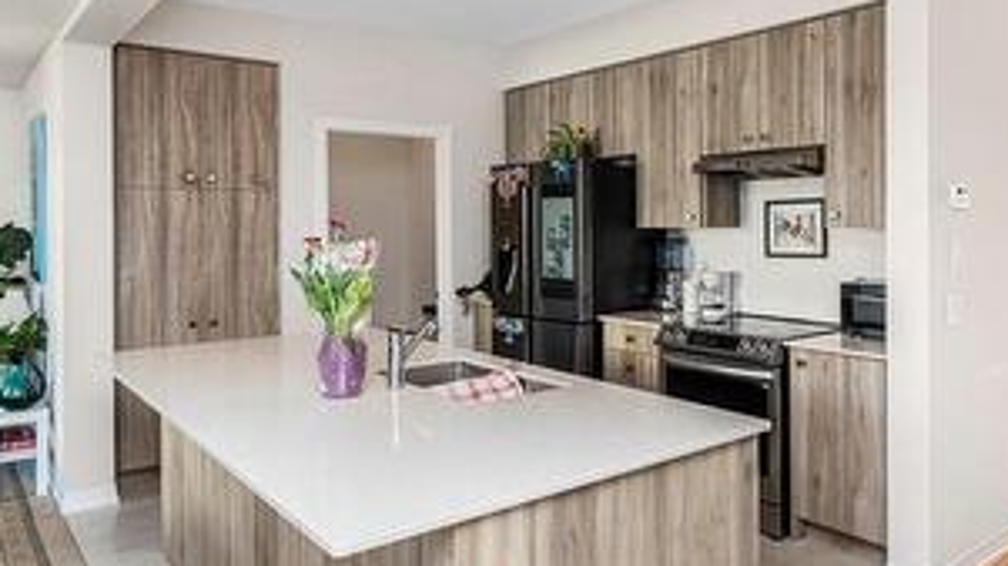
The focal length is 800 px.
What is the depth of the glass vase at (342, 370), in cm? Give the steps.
Edge pixels: (342, 335), (342, 399)
Real span ≈ 18.4 cm
Apparent span = 399 − 335 = 64 px
Depth = focal length × real span / apparent span = 800 × 18.4 / 64 = 230.0 cm
